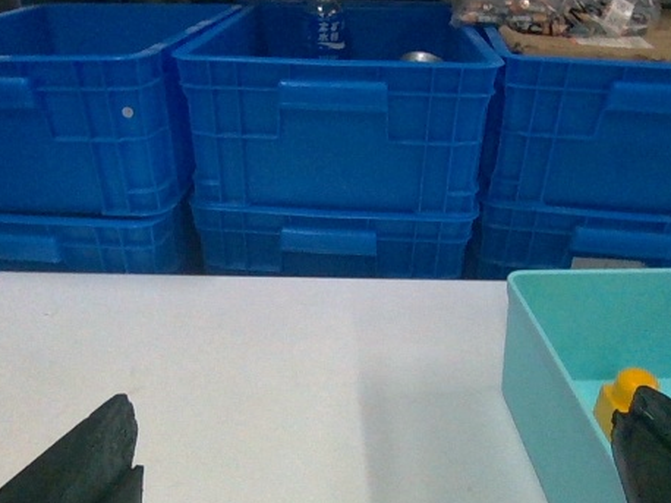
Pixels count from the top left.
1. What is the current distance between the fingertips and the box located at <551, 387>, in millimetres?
The gap is 291 millimetres.
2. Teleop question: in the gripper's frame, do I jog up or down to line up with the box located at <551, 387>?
It's down.
